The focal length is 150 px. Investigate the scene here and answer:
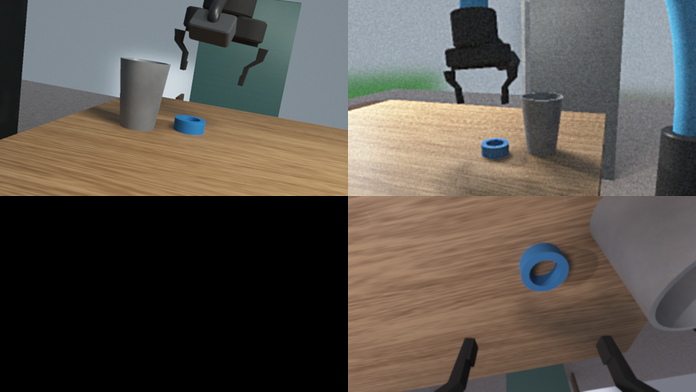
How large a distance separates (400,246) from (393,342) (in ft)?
0.59

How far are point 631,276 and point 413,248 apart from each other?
0.580ft

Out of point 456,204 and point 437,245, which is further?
point 437,245

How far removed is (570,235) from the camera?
0.15m

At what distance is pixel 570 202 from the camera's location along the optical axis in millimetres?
130

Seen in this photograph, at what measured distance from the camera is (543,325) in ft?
0.82

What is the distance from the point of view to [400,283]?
0.17 meters

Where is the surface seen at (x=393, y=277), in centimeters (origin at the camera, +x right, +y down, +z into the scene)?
(-13.6, -1.8, 16.2)

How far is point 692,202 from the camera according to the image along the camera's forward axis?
0.228ft

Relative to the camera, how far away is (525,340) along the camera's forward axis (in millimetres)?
277

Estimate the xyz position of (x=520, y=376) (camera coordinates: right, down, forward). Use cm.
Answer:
(-1.1, 67.8, 125.5)

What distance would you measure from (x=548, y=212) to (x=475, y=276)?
0.10 metres

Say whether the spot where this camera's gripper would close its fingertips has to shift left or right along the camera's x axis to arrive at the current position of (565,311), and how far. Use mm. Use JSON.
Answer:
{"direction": "right", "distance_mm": 54}

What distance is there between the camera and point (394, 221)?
126mm

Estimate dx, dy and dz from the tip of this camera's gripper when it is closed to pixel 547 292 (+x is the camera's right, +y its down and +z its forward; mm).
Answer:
(22, -36, 92)

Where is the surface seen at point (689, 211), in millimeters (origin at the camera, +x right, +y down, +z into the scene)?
(73, -36, 67)

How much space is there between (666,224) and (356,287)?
26.6 cm

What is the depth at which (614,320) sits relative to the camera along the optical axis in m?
0.26

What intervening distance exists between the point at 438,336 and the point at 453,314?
2.52 inches

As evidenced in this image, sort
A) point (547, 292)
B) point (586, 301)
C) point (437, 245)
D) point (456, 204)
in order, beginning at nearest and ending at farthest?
point (456, 204) < point (437, 245) < point (547, 292) < point (586, 301)

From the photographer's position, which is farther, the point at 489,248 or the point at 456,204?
the point at 489,248

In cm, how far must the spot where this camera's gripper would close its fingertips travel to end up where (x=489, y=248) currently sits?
9.9

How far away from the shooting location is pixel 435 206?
0.12 metres

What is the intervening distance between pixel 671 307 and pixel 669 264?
0.06 m

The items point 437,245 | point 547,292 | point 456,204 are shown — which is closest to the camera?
point 456,204
